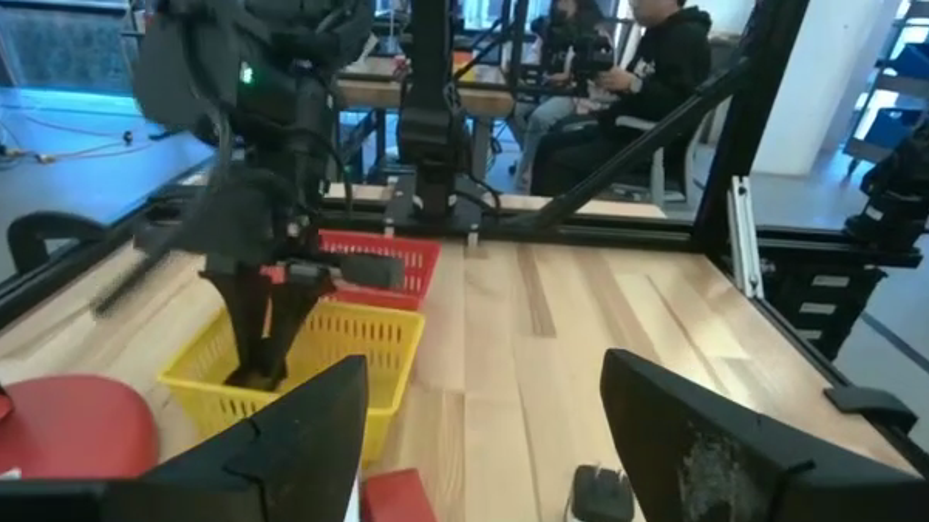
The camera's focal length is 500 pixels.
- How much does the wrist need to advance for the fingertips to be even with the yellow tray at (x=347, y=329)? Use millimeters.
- around 262 millimeters
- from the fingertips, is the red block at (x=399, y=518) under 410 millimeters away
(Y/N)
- Y
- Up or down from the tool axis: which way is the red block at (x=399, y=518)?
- down
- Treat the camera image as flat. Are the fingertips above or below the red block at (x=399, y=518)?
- above
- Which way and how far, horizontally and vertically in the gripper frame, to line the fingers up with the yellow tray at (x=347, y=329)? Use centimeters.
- left: 9 centimeters; down: 11 centimeters
